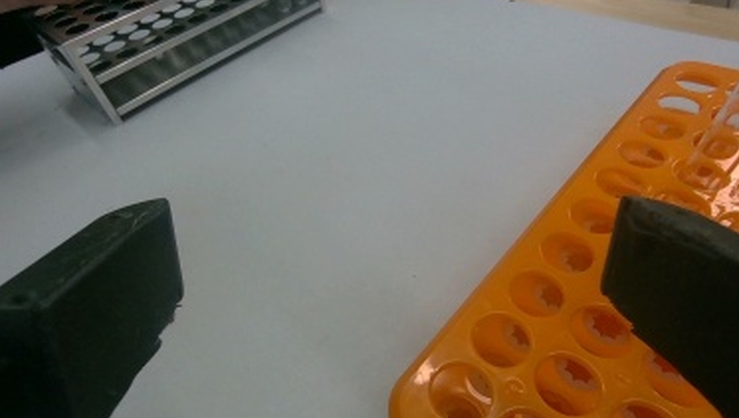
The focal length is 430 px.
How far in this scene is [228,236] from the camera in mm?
254

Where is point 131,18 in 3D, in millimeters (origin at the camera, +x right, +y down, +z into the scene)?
(-185, -148, 331)

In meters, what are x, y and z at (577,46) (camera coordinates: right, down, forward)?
(0.166, -0.130, 0.347)

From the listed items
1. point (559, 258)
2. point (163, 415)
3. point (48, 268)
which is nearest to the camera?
point (48, 268)

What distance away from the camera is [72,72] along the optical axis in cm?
34.9

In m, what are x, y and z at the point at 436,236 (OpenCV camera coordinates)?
(0.036, 0.015, 0.235)

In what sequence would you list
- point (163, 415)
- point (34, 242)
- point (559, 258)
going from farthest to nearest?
point (34, 242), point (163, 415), point (559, 258)

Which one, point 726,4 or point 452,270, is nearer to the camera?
point 452,270

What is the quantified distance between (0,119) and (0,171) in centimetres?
9.3

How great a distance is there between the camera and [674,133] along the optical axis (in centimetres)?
19.8

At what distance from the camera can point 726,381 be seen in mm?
64

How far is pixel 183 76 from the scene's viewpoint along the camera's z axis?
0.380 meters

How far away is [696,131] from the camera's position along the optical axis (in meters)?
0.194

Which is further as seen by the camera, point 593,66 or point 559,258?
point 593,66

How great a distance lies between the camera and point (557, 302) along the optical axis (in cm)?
15.0

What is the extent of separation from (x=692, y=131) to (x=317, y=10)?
37.4 cm

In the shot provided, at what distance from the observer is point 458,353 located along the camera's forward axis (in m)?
0.138

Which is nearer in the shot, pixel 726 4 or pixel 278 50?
pixel 278 50

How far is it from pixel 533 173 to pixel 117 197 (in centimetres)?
27.4

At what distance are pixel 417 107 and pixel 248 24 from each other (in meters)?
0.203

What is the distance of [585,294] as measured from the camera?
0.148 m

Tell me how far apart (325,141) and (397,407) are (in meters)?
0.209
